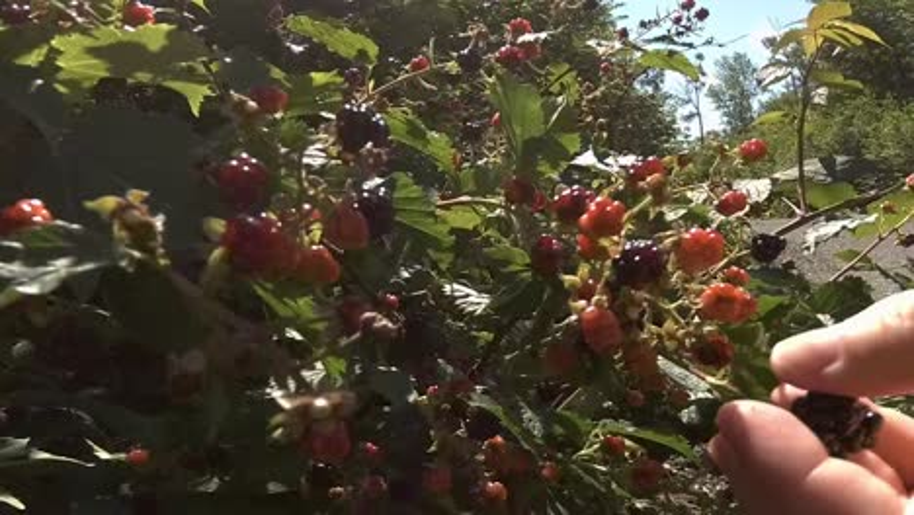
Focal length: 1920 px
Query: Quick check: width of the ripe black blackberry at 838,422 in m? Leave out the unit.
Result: 0.016
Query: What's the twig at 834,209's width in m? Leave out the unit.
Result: 0.003
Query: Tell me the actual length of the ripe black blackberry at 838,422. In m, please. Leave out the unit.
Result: 0.024
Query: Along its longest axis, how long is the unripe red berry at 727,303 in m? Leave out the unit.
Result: 0.016
